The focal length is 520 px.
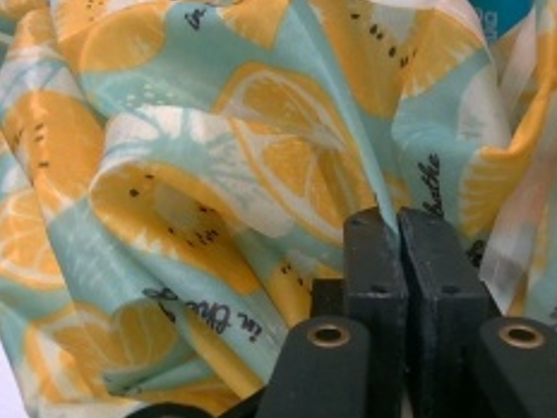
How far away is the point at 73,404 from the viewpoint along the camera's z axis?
0.094 m

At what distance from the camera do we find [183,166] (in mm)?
107

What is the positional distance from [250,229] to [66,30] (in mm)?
54

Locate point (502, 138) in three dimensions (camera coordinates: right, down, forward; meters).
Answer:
(0.040, -0.013, 0.089)

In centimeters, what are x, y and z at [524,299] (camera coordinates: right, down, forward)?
(4.3, 1.6, 8.7)

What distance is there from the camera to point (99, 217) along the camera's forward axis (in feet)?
0.299

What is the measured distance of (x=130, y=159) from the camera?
0.300 feet

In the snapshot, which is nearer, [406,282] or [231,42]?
[406,282]

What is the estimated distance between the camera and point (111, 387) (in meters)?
0.091

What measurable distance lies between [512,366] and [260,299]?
45mm

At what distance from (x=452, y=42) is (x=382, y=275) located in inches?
1.74

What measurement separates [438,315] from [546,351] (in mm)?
16

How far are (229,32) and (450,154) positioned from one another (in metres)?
0.055

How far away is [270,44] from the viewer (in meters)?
0.106

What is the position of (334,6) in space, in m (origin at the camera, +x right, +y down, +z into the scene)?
(0.012, -0.041, 0.106)

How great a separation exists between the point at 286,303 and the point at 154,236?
26 millimetres

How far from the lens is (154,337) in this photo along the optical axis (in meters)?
0.089

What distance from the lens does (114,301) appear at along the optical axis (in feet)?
0.288

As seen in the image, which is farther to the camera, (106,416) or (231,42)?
(231,42)

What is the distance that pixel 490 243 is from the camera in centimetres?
9.1
